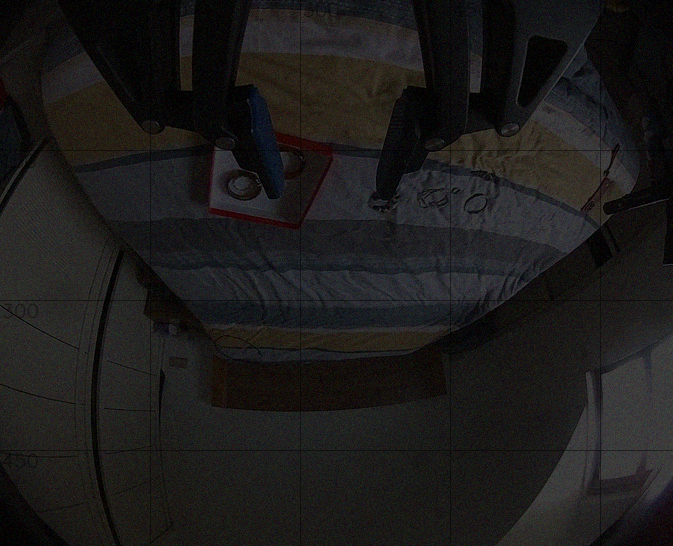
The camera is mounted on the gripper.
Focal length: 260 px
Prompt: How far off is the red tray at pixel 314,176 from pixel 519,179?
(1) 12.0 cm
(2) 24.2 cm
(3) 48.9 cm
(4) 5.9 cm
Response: (3)

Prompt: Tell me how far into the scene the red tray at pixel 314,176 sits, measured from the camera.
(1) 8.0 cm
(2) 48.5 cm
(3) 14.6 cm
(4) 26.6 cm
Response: (2)

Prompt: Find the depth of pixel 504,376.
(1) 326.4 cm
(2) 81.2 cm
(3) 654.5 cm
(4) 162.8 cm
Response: (4)

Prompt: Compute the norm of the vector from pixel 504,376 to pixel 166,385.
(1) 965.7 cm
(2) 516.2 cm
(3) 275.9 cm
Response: (3)

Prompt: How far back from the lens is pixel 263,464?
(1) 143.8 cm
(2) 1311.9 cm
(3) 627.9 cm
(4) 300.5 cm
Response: (1)

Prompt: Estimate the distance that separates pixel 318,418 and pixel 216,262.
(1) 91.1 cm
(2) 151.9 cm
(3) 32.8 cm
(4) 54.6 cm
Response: (2)

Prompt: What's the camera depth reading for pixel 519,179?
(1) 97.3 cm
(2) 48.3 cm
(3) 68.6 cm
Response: (2)

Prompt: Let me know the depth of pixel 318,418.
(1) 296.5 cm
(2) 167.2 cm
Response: (2)

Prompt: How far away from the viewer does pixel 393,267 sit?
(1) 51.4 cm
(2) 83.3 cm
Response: (2)

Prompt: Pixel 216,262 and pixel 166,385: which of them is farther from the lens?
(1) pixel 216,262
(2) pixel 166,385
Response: (2)

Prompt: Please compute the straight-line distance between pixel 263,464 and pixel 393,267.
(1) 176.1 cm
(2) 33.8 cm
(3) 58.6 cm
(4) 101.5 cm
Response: (1)

